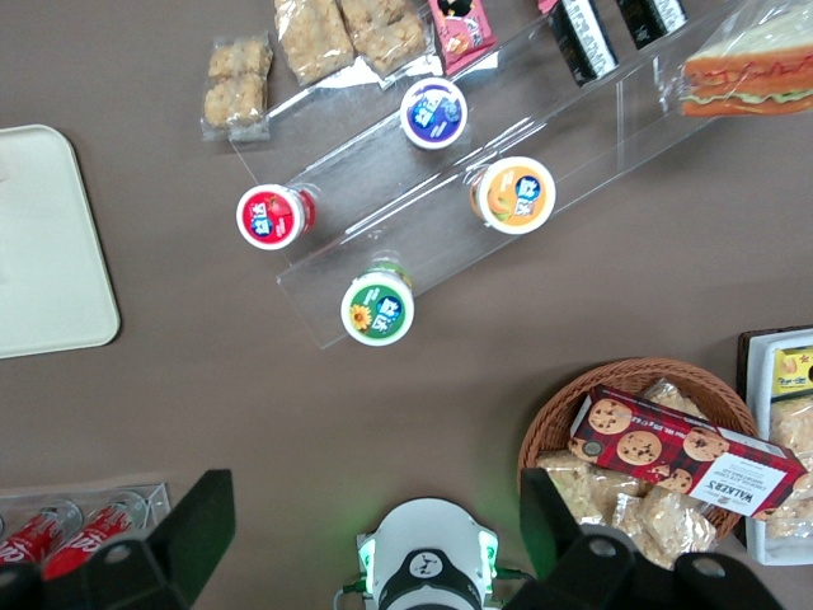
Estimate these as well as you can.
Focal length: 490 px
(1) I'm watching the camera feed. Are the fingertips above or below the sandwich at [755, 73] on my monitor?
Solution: Below.
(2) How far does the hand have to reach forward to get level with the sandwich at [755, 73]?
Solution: Approx. 224 mm.
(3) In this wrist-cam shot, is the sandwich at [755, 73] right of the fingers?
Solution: Yes.
